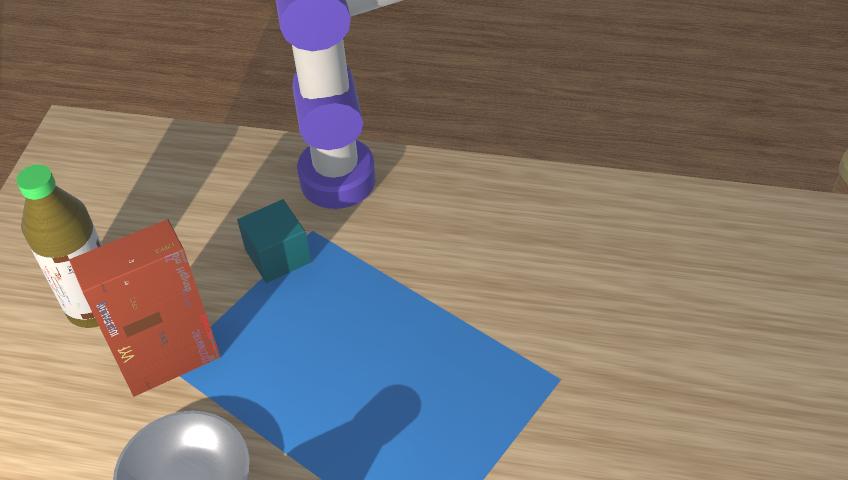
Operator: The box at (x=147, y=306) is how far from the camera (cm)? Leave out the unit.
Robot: 88.8
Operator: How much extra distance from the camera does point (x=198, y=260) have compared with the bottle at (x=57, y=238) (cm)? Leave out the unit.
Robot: 15.4
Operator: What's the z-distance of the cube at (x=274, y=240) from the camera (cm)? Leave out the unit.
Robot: 101.6
